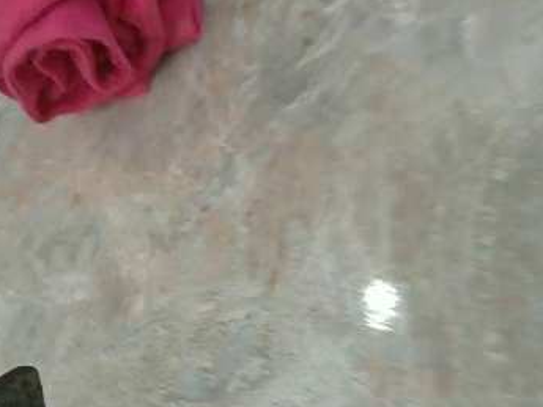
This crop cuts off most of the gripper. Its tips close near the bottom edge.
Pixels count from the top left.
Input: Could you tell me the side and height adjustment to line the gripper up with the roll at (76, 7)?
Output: Left: 10.9 centimeters, up: 1.6 centimeters.
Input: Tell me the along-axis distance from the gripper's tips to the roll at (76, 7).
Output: 22.7 centimeters.
